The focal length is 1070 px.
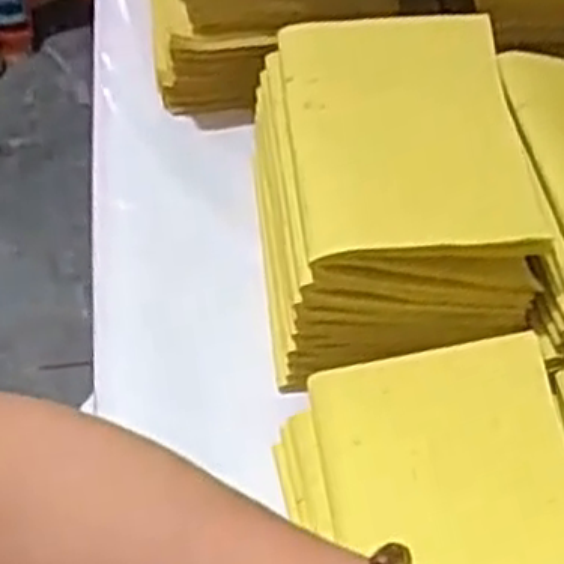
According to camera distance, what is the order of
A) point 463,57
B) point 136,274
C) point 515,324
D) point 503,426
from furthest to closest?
point 136,274 → point 463,57 → point 515,324 → point 503,426

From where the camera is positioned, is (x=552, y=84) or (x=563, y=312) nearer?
(x=563, y=312)

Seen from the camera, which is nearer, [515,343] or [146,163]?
[515,343]

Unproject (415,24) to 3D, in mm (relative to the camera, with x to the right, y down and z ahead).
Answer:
(72, -137, 572)

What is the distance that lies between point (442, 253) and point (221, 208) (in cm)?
22.2

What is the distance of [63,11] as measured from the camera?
2.137 m

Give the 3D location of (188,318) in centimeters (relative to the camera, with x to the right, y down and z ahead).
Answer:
(-5.8, 2.3, 66.9)

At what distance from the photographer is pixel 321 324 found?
505 millimetres

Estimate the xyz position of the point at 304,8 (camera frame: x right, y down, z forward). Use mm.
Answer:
(13, -154, 607)

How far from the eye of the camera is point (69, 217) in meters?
1.850

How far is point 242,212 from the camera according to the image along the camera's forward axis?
66.1cm

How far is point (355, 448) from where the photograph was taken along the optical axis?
472 millimetres

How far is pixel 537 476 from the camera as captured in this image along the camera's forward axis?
0.453 meters

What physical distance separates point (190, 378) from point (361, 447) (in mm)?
224

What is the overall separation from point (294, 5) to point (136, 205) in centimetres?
15.7

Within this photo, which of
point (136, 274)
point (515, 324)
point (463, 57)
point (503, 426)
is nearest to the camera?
point (503, 426)

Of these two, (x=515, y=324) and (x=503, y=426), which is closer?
(x=503, y=426)

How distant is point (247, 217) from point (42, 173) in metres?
1.306

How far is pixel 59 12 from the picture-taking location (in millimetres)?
2143

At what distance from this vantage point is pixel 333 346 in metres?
0.517

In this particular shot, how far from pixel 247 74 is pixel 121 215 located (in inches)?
4.56

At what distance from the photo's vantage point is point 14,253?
1.875 metres

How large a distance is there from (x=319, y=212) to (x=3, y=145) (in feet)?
5.360
